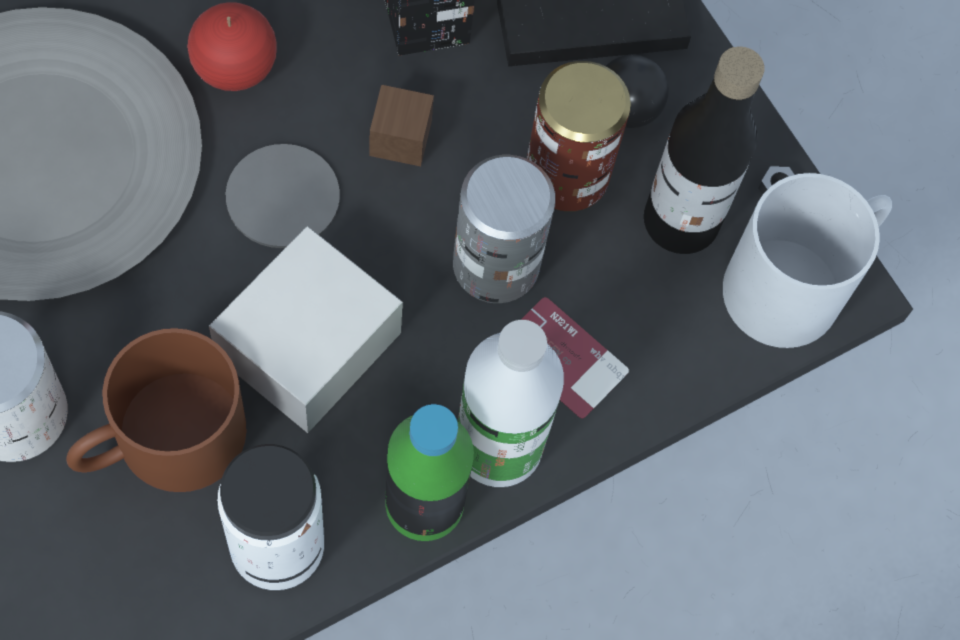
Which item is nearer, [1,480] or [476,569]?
[1,480]

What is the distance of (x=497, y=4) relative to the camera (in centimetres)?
142.7

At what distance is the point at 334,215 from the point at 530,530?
0.67m

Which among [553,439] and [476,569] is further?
[476,569]

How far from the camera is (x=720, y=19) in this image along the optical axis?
2.17 meters

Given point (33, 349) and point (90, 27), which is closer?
point (33, 349)

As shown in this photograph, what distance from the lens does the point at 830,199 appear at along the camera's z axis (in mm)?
1285

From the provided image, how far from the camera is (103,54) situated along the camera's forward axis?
4.517 feet

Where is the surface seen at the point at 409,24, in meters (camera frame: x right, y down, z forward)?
(-0.054, -0.228, 1.365)

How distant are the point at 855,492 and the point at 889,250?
11.89 inches

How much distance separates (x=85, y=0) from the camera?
1.41 meters

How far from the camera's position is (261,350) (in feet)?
4.06

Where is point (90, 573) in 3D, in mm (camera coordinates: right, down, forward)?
(-272, 177, 1234)

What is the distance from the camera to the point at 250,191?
53.08 inches

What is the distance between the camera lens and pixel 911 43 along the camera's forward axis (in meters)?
2.18

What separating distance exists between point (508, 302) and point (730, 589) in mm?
691

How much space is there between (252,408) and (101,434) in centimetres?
13.0
